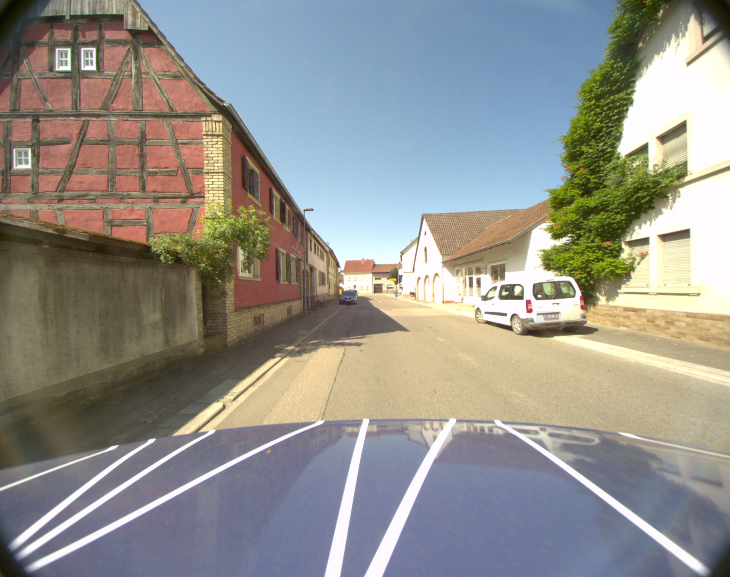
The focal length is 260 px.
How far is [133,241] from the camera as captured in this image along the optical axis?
21.7ft

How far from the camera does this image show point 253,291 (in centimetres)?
877

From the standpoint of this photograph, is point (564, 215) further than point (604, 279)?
Yes

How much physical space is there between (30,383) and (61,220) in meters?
6.13

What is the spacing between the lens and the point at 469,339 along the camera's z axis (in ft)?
26.5

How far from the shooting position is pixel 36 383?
290 centimetres

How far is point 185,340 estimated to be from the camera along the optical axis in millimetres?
5343

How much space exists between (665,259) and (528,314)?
367cm

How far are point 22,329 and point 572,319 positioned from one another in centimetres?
1071

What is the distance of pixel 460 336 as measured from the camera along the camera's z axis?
854cm

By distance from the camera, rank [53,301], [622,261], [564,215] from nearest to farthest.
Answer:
[53,301]
[622,261]
[564,215]

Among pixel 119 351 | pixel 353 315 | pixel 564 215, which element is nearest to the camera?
pixel 119 351

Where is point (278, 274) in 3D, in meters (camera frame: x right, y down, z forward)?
(-3.88, -0.76, 11.33)

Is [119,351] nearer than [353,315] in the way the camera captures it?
Yes

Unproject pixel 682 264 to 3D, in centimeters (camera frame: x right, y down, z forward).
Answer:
(796, -68, 646)

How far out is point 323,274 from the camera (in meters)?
27.1

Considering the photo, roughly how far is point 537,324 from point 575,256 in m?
3.75

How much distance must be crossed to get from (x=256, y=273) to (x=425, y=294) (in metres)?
24.3

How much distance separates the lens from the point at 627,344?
6667mm

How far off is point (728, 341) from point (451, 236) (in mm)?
21379

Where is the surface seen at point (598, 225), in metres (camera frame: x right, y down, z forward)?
(7.47, -2.10, 8.25)

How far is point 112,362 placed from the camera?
149 inches
